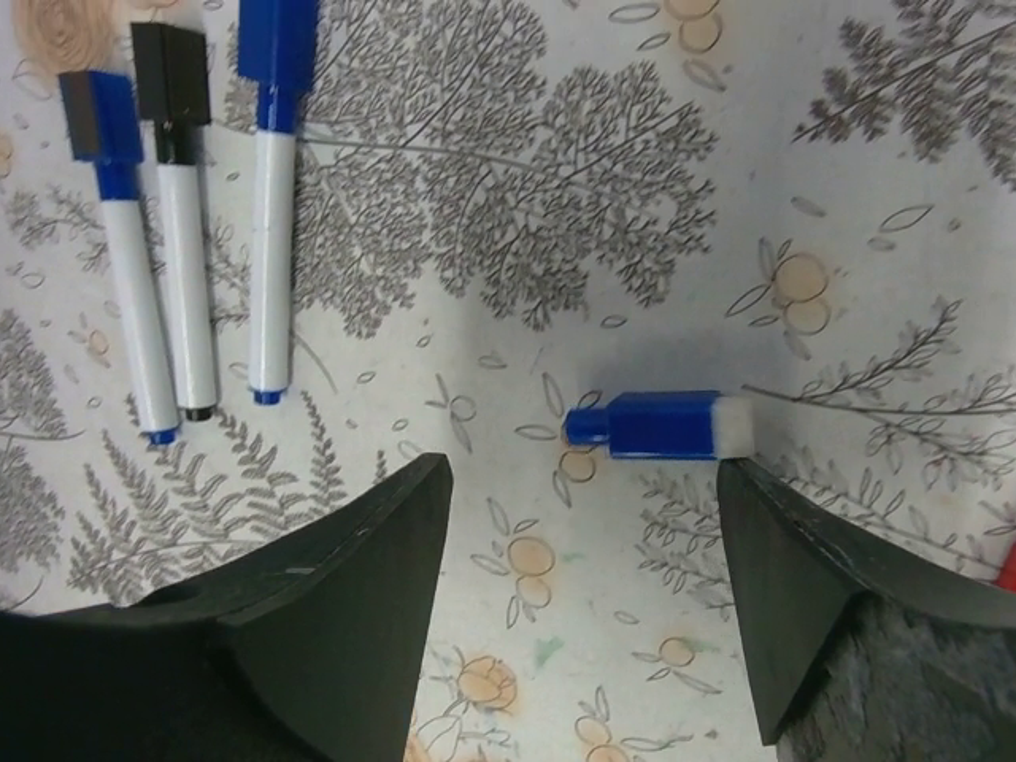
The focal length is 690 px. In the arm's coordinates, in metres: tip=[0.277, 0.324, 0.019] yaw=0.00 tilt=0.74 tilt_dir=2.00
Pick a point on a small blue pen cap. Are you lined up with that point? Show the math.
Small blue pen cap: at (102, 127)
Spot straight below the gripper: (605, 454)
Gap right in the picture ≈ -0.136 m
Gap up in the picture ≈ 0.080 m
Picture right, in the arm's axes = (cos(yaw), sin(yaw)) = (cos(0.00), sin(0.00)) = (1.000, 0.000)
Picture up, in the arm's axes = (-sin(yaw), cos(yaw)) = (0.000, 1.000)
Move = gap right × picture right + gap up × picture up = -0.136 × (1.000, 0.000) + 0.080 × (0.000, 1.000) = (-0.136, 0.080) m
Target = tip + move = (0.277, 0.324) + (-0.136, 0.080) = (0.141, 0.404) m
Distance to move = √((-0.136)² + 0.080²) = 0.158 m
Lined up (within 0.02 m)? 0.158 ≥ 0.02, so no
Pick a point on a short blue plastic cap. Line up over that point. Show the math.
Short blue plastic cap: at (588, 419)
Spot straight below the gripper: (605, 454)
Gap right in the picture ≈ 0.000 m
Gap up in the picture ≈ 0.012 m
Picture right, in the arm's axes = (cos(yaw), sin(yaw)) = (cos(0.00), sin(0.00)) = (1.000, 0.000)
Picture up, in the arm's axes = (-sin(yaw), cos(yaw)) = (0.000, 1.000)
Move = gap right × picture right + gap up × picture up = 0.000 × (1.000, 0.000) + 0.012 × (0.000, 1.000) = (0.000, 0.012) m
Target = tip + move = (0.277, 0.324) + (0.000, 0.012) = (0.277, 0.336) m
Distance to move = √(0.000² + 0.012²) = 0.012 m
Lined up already (within 0.02 m)? 0.012 < 0.02, so yes
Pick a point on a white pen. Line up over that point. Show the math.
White pen: at (167, 46)
Spot straight below the gripper: (605, 454)
Gap right in the picture ≈ -0.110 m
Gap up in the picture ≈ 0.098 m
Picture right, in the arm's axes = (cos(yaw), sin(yaw)) = (cos(0.00), sin(0.00)) = (1.000, 0.000)
Picture up, in the arm's axes = (-sin(yaw), cos(yaw)) = (0.000, 1.000)
Move = gap right × picture right + gap up × picture up = -0.110 × (1.000, 0.000) + 0.098 × (0.000, 1.000) = (-0.110, 0.098) m
Target = tip + move = (0.277, 0.324) + (-0.110, 0.098) = (0.167, 0.422) m
Distance to move = √((-0.110)² + 0.098²) = 0.147 m
Lined up already (within 0.02 m)? 0.147 ≥ 0.02, so no
